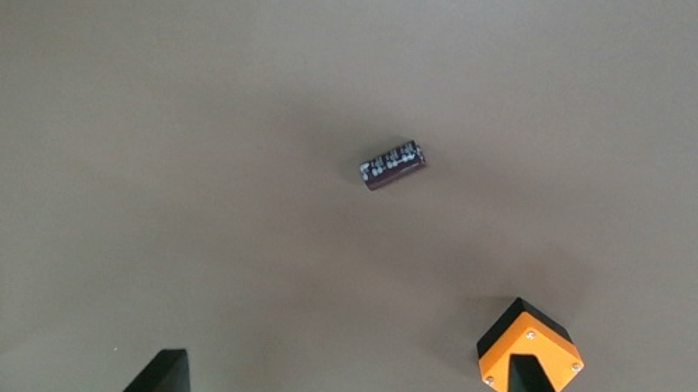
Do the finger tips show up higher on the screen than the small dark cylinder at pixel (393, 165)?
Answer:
no
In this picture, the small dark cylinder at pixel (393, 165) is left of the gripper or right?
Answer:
right
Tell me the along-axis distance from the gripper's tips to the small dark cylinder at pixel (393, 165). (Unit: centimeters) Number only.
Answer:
37.7
